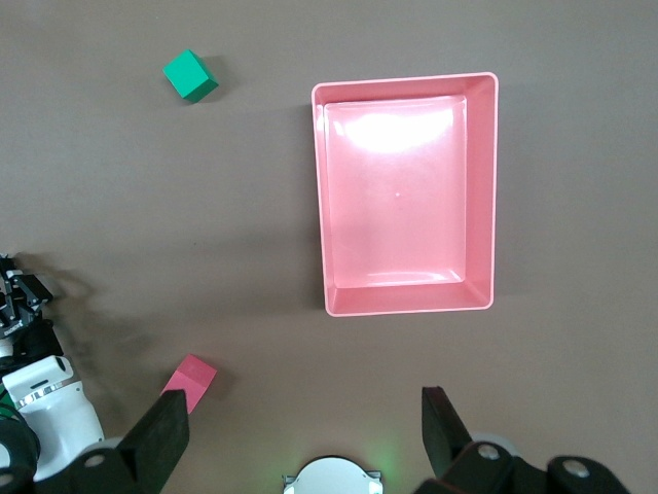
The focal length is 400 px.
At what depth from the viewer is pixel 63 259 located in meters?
0.677

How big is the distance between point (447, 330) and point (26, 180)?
749 mm

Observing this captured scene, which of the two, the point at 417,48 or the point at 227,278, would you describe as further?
the point at 227,278

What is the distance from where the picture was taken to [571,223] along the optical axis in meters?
0.639

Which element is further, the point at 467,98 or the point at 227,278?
the point at 227,278

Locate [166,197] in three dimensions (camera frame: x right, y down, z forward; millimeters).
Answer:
(-271, -84, 649)

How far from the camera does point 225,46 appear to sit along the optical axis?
1.961ft

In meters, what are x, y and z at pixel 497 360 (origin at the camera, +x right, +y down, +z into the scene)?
(0.290, 0.196, 0.694)

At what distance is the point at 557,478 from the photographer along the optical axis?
0.093 m

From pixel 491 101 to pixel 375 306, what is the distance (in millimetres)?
323

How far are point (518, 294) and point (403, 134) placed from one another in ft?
1.083

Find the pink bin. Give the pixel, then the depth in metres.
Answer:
(405,190), 0.636 metres

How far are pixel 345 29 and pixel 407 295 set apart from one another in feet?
1.357

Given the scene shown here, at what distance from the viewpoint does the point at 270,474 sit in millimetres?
759

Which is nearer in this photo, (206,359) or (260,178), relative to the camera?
(260,178)

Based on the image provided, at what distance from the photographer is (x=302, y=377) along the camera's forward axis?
71.2 cm

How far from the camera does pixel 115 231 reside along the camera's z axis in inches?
26.14

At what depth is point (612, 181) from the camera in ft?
2.041
